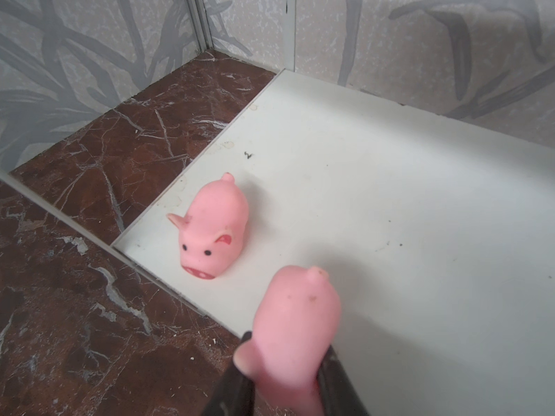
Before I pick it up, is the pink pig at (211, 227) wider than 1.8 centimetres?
Yes.
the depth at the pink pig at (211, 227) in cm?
10.9 centimetres.
